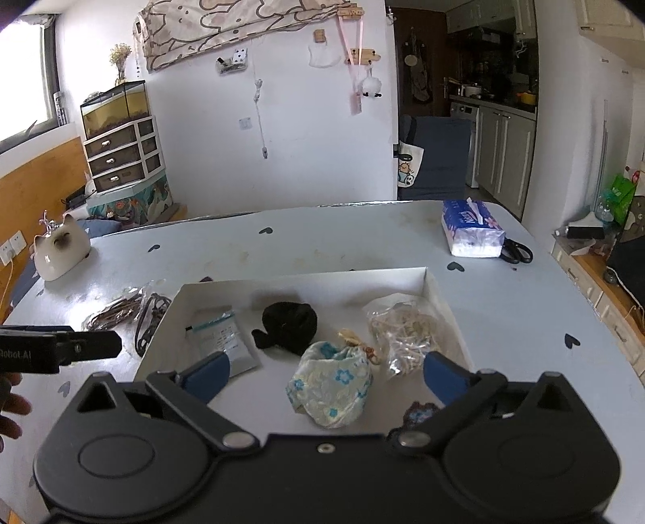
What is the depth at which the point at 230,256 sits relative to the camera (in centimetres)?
51.5

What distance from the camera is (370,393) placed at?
10.86 inches

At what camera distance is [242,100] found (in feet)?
3.757

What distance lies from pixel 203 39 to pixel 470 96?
248.5 centimetres

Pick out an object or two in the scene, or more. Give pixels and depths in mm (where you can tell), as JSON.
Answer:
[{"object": "blue-flowered pouch", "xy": [331, 383], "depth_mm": 236}, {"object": "white shallow box", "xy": [306, 279], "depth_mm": 364}, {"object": "tissue pack", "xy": [470, 234], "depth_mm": 428}, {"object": "ceramic cat", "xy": [61, 252]}, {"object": "black fabric roll", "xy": [288, 323], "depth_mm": 319}, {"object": "white sachet", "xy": [226, 343], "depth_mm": 334}]

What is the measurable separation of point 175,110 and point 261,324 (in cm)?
134.0

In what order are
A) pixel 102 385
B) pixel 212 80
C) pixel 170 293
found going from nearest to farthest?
pixel 102 385
pixel 170 293
pixel 212 80

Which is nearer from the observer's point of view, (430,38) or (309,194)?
(309,194)

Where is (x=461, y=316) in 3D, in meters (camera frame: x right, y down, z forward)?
(0.167, 0.046, 0.353)

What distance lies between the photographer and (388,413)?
0.257 meters

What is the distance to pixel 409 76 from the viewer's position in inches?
105.88

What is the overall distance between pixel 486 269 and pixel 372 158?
41.94 inches

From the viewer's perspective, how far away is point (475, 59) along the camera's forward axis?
2.436 meters

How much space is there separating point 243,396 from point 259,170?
1.277 metres

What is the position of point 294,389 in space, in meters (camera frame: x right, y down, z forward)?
(-0.029, 0.093, 0.242)

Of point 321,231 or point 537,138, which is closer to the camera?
point 321,231

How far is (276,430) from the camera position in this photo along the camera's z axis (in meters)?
0.252

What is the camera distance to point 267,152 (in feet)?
4.280
